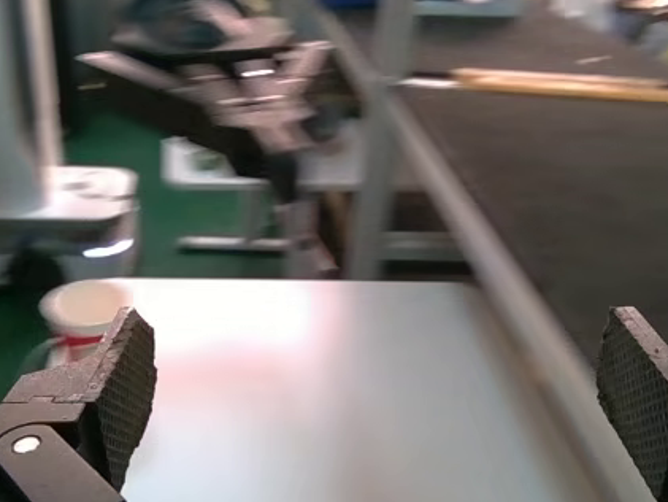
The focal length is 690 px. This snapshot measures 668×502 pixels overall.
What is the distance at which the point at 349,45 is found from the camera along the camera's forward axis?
1.379 meters

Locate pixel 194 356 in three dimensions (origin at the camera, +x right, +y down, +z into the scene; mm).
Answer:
(-167, 127, 821)

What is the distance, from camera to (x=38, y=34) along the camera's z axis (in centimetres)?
203.4

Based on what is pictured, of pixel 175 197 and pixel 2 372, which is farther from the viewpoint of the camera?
pixel 175 197

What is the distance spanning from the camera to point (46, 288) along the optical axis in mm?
2254

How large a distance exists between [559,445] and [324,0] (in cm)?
128.6

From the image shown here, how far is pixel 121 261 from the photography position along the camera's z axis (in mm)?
2306

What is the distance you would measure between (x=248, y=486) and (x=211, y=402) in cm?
12.9

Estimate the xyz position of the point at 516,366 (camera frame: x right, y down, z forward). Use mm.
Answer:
(220, 139, 830)

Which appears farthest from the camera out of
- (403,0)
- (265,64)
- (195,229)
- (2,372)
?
(195,229)

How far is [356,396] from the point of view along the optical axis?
30.50 inches

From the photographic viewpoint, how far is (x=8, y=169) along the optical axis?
2.060m

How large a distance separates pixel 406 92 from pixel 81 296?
599 mm

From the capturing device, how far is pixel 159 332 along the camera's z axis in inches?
33.84

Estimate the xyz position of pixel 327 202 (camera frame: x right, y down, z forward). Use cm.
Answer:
(-1.5, -11.2, 163.1)

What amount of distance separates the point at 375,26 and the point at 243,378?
982 mm

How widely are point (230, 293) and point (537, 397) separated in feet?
1.377

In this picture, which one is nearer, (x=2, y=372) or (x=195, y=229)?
(x=2, y=372)

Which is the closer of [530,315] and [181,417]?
[530,315]

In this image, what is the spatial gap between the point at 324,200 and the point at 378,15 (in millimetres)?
439

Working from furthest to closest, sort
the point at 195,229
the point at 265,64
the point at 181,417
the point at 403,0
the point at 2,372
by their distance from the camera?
1. the point at 195,229
2. the point at 2,372
3. the point at 403,0
4. the point at 181,417
5. the point at 265,64

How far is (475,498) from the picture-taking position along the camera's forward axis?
0.656 m

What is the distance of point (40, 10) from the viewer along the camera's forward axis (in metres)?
2.038
